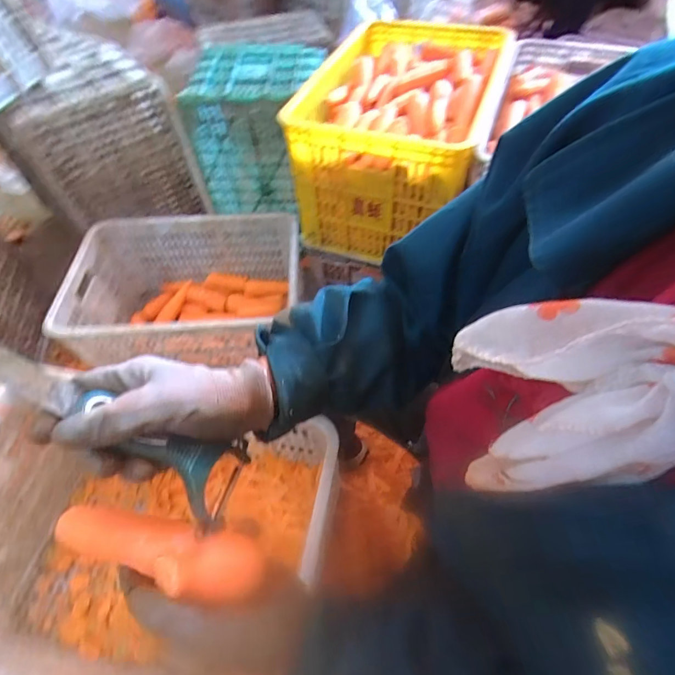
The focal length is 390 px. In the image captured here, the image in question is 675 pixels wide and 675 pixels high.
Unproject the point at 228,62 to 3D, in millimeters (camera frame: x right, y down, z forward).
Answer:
(-285, -718, 1024)

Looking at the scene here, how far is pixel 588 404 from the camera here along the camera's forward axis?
0.160 meters

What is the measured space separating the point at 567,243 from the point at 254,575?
288 mm

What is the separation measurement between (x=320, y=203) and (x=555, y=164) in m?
0.674

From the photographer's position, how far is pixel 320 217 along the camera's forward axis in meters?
0.875

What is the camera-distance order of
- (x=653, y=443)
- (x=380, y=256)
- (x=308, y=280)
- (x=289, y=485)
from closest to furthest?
(x=653, y=443) → (x=289, y=485) → (x=380, y=256) → (x=308, y=280)

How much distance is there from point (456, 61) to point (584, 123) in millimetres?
835

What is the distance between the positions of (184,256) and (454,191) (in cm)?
76.5

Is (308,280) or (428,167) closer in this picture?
(428,167)

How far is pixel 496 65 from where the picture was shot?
862mm

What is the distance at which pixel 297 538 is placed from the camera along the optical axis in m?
0.698

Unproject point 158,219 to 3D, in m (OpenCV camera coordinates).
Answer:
(-0.466, -0.307, 1.018)

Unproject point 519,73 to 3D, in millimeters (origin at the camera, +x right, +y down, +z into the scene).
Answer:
(420, -607, 901)

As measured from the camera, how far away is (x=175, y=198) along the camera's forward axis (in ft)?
3.992

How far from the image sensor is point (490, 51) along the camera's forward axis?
0.887 meters

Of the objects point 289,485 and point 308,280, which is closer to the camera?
point 289,485

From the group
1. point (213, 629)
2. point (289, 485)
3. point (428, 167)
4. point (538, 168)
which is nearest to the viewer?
point (538, 168)

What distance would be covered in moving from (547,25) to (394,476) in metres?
2.305

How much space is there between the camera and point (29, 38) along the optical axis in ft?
3.204

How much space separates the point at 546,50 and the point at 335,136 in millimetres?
638

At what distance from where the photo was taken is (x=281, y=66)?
0.969 meters

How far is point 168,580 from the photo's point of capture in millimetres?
257

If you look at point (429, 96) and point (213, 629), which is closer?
point (213, 629)
